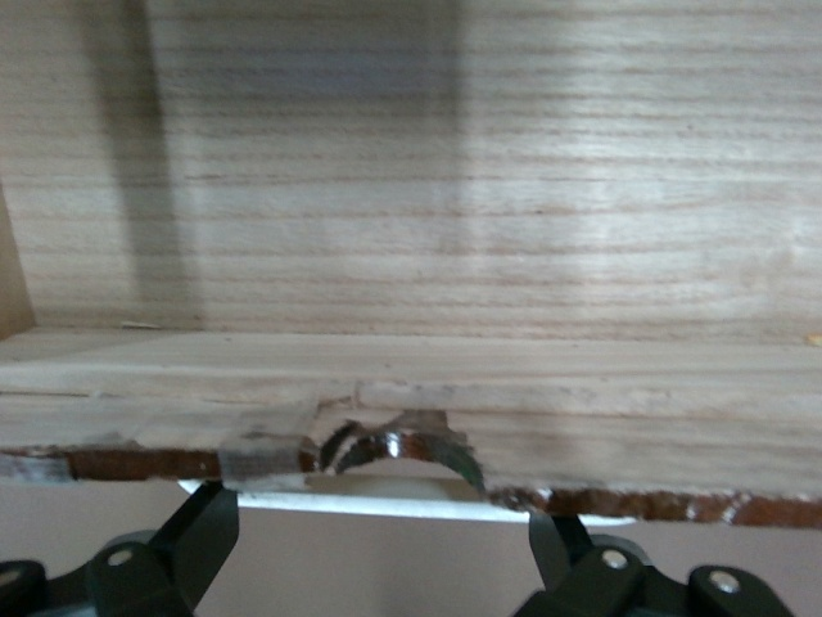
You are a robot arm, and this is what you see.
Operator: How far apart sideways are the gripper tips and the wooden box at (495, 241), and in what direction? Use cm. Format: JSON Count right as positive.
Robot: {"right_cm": 3.7}
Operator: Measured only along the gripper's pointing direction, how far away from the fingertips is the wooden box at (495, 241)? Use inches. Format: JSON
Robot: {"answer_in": 0.4}
